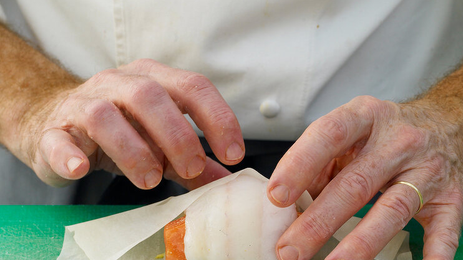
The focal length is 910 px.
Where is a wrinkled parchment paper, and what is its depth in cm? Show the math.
Position in the image: (159, 215)
Edges: (68, 229), (404, 231)
Apparent span = sqrt((404 - 68)**2 + (231 - 229)**2) = 336 px
Real span ~ 24.2 cm
Distance from the camera = focal length * real span / apparent span = 910 * 24.2 / 336 = 65.5 cm
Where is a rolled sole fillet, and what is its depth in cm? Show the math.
Position in the image: (230, 232)
Edges: (165, 247), (296, 217)
Apparent span = sqrt((296 - 165)**2 + (247 - 217)**2) = 134 px
Real span ~ 9.2 cm
Distance from the camera = focal length * real span / apparent span = 910 * 9.2 / 134 = 62.5 cm
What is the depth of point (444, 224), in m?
0.641
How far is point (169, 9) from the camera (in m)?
0.739
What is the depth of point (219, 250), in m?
0.624
